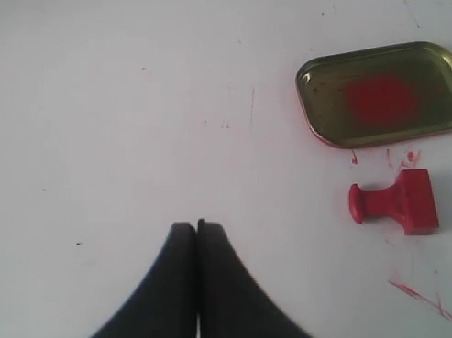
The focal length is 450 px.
width of the red ink paste near x=380, y=101 in scene	2.2 inches
the red ink paste near x=380, y=101 observed depth	14.5 inches
